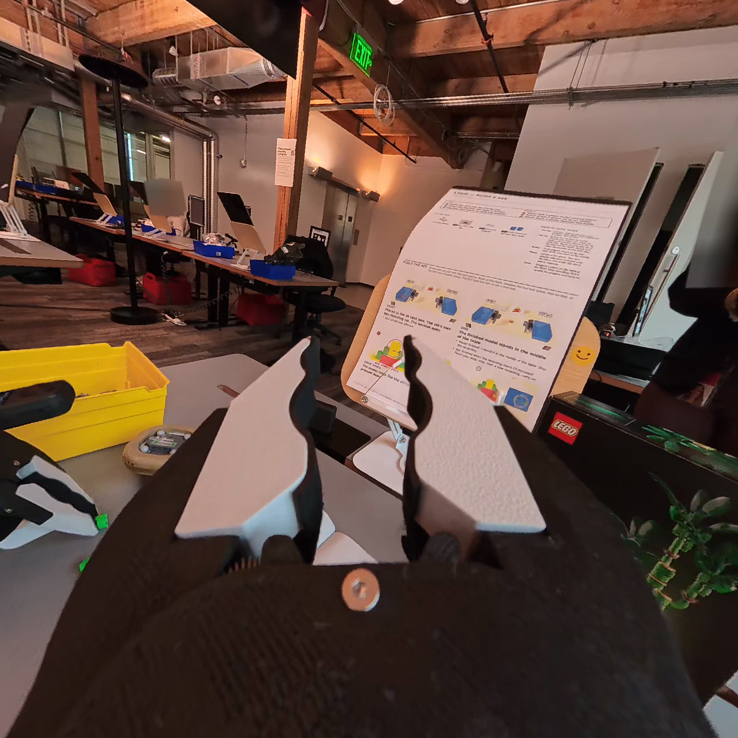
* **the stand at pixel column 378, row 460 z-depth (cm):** 60
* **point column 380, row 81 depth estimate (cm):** 389
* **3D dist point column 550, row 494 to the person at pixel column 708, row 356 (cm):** 106
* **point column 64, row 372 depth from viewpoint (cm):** 58
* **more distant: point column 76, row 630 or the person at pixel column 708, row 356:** person at pixel column 708, row 356
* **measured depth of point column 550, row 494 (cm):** 7
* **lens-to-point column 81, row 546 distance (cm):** 36
